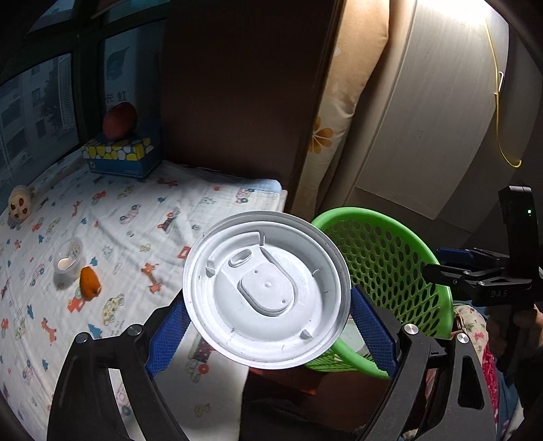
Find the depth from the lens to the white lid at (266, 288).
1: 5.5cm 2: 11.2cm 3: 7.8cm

2

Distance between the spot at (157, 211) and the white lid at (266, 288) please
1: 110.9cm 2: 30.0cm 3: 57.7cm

2

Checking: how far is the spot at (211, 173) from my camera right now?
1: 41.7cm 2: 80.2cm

1

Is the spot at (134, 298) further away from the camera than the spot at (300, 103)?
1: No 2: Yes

1

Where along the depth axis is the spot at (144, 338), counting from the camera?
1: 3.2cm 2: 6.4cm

2

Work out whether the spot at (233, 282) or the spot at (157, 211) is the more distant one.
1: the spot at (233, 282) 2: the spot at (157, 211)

2

